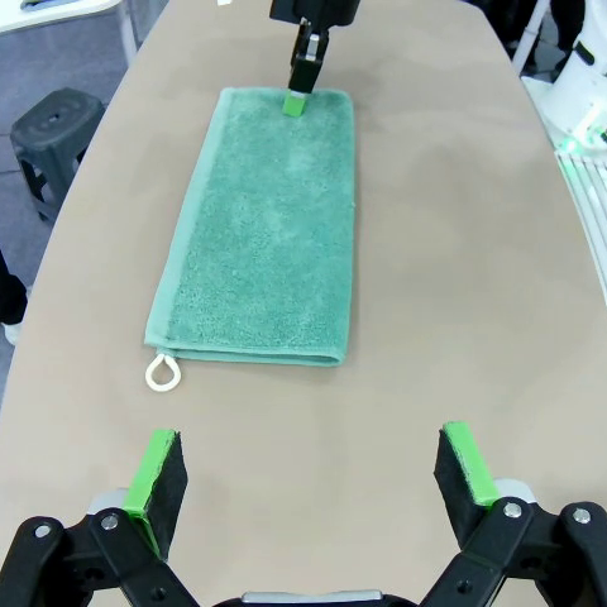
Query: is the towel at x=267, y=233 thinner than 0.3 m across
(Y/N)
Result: Y.
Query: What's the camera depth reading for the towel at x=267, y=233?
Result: 0.436 m.
